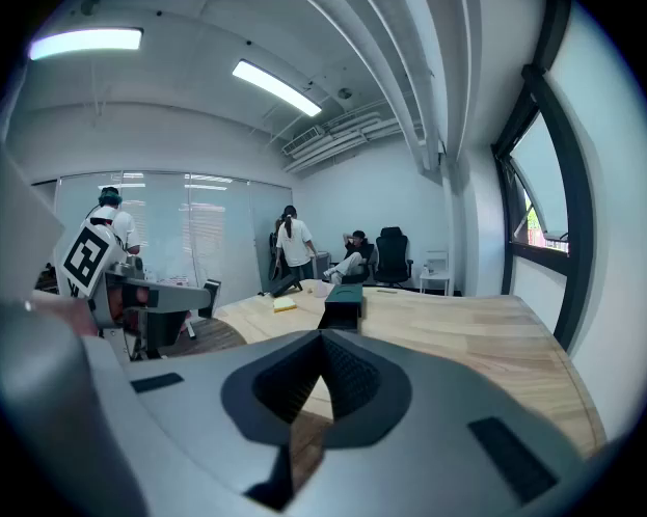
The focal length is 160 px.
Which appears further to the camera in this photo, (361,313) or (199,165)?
(199,165)

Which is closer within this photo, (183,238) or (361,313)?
(361,313)

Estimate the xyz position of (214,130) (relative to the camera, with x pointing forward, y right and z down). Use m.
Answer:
(2.083, -2.075, -2.428)

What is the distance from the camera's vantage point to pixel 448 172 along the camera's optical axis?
153.9cm

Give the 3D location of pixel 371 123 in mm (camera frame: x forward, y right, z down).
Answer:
(1994, 782, -2193)

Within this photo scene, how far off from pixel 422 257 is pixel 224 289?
350.7 centimetres

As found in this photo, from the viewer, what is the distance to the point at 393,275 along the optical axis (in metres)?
2.25

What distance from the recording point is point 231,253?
264.9 cm

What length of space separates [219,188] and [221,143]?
3.037 ft

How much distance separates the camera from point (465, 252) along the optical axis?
1726 millimetres

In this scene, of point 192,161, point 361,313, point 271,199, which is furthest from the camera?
point 271,199

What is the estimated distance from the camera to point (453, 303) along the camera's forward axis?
57.2cm

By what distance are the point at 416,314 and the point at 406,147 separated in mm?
2885

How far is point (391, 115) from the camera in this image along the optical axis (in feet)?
6.26

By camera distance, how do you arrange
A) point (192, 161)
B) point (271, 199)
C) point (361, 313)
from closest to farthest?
point (361, 313) → point (192, 161) → point (271, 199)

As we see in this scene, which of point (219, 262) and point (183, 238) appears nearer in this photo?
point (183, 238)

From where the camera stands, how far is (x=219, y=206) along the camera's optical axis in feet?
7.99

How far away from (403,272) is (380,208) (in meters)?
1.21

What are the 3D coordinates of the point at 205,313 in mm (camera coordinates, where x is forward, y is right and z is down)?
(181, -163, 77)

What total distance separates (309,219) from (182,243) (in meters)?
2.64

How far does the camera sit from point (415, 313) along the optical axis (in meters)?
0.57

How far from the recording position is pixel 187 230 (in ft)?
6.77

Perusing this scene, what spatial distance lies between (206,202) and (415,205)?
140.44 inches
